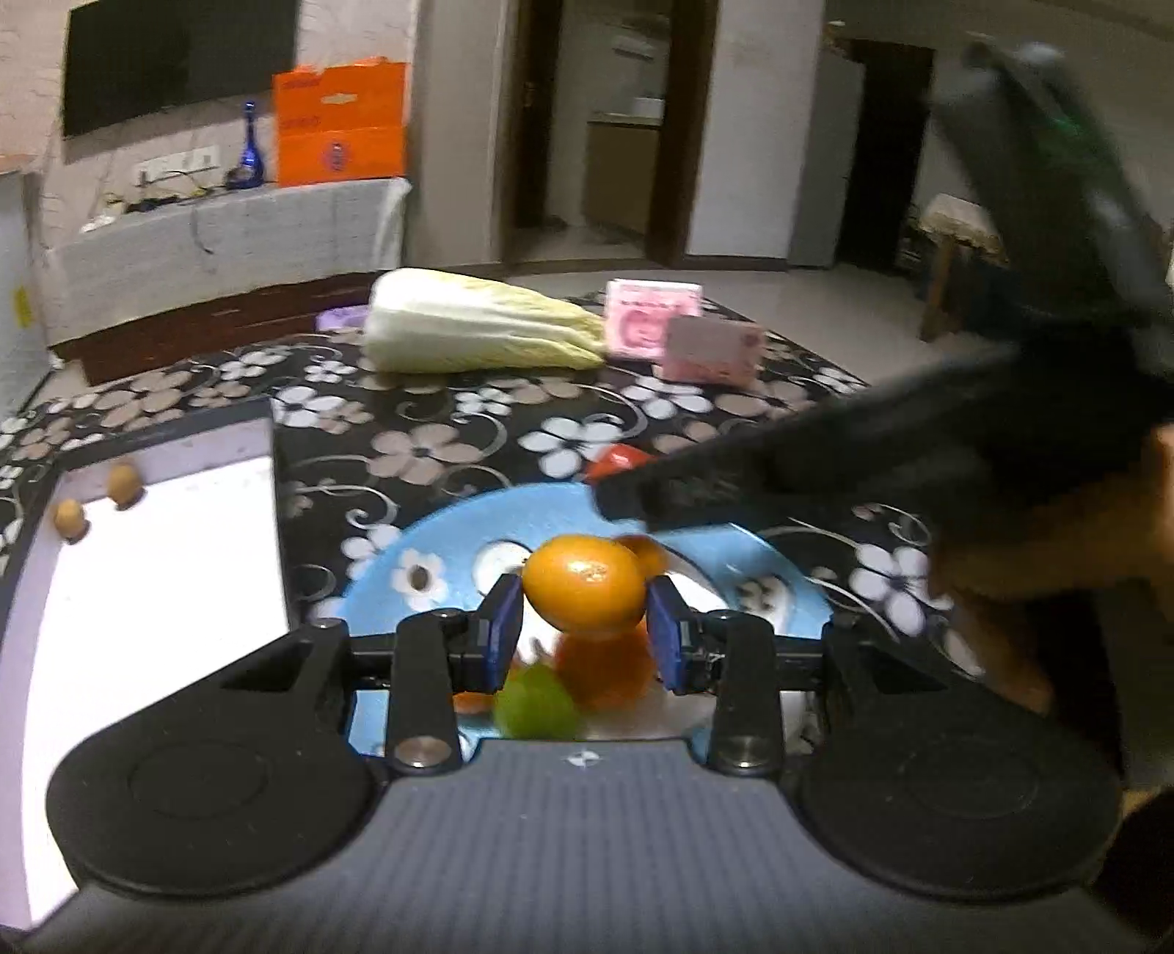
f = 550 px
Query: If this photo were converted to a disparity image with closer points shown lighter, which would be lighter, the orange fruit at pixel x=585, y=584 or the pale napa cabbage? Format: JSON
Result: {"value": "the orange fruit"}
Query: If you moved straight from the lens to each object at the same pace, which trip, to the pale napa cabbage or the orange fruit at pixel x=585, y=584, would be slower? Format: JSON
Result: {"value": "the pale napa cabbage"}
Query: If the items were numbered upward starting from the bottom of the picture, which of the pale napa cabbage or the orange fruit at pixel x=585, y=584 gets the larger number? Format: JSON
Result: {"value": "the pale napa cabbage"}
